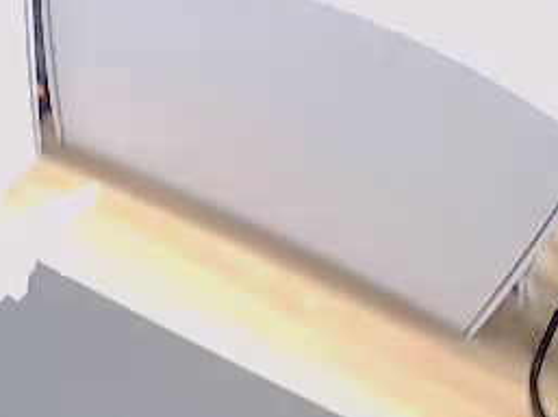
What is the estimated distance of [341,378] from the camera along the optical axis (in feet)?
1.20

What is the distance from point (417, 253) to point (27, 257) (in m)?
0.26

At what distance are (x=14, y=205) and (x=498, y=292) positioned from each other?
1.108ft

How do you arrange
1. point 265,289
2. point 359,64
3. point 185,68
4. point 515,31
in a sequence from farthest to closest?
1. point 265,289
2. point 185,68
3. point 359,64
4. point 515,31

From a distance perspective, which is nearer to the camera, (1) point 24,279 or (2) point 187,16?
(2) point 187,16

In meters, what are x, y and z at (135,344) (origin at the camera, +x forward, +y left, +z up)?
(0.359, 0.086, -0.080)

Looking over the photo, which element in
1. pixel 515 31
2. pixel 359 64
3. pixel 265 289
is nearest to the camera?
pixel 515 31

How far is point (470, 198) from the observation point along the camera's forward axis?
0.32 meters

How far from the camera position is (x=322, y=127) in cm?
33.7

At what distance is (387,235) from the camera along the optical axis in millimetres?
373

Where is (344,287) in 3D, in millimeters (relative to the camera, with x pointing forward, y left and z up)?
(410, -43, -52)

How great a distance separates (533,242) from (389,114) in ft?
0.35

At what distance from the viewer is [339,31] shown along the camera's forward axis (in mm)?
285

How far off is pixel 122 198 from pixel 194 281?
0.287 feet

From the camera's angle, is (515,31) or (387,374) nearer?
(515,31)

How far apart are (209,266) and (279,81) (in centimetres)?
14.2

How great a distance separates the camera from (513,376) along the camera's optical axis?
0.39 metres

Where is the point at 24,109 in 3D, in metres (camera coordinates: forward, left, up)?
(0.401, 0.178, 0.080)

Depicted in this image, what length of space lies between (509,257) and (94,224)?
10.75 inches

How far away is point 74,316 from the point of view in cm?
36.5

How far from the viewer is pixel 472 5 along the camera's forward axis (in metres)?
0.27

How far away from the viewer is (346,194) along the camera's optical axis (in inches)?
14.42

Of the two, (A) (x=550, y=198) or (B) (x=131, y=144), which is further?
(B) (x=131, y=144)
